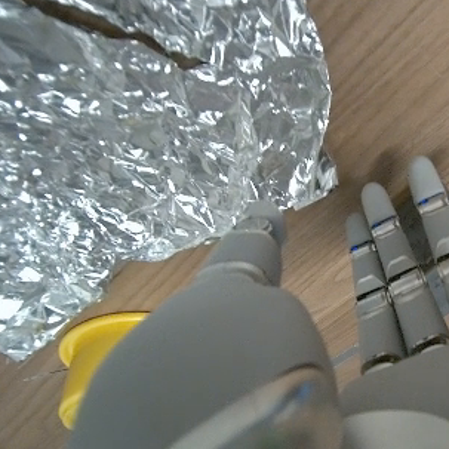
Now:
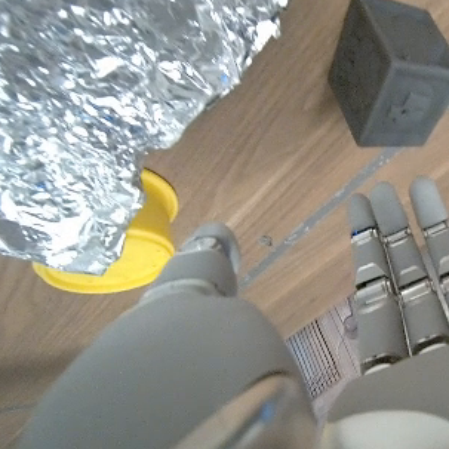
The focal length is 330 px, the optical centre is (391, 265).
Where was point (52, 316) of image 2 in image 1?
[60, 441]
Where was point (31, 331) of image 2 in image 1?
out of view
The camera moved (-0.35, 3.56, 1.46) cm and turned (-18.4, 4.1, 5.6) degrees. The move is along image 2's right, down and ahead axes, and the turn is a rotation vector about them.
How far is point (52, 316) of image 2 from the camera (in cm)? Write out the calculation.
Match in image 1: (60, 441)
Lens distortion: small, but non-square pixels can throw off triangulation
Estimated depth ≈ 30.6 cm
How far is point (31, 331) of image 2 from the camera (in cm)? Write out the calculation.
Match in image 1: out of view, so can't triangulate
Estimated depth ≈ 31.2 cm
